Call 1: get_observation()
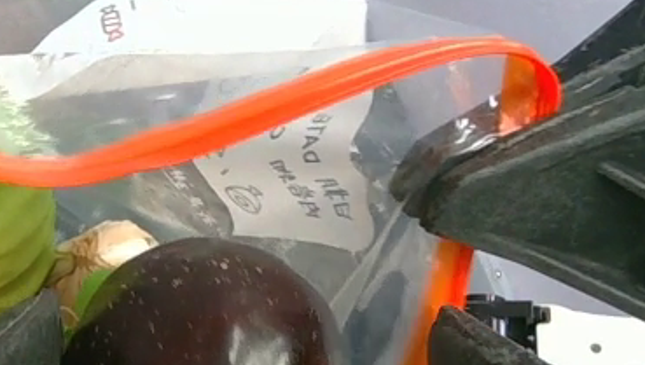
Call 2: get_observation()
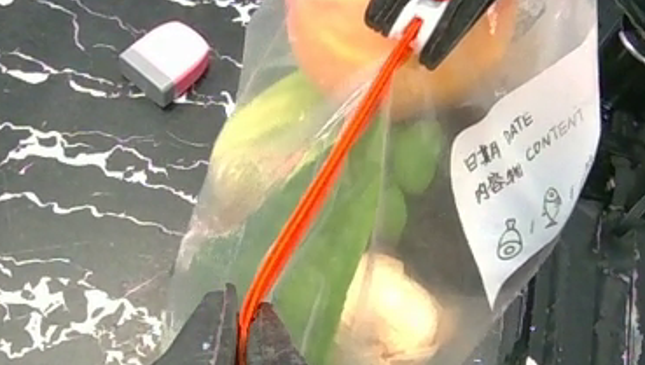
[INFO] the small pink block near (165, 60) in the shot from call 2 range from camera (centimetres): 50.1
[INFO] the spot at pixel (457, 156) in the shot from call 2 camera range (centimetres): 21.9
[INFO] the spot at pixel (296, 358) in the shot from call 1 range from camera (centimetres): 13.7
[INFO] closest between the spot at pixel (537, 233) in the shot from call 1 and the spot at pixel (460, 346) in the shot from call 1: spot at pixel (460, 346) in the shot from call 1
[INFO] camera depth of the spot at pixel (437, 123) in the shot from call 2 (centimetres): 21.5
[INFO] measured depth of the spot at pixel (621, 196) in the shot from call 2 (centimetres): 51.5
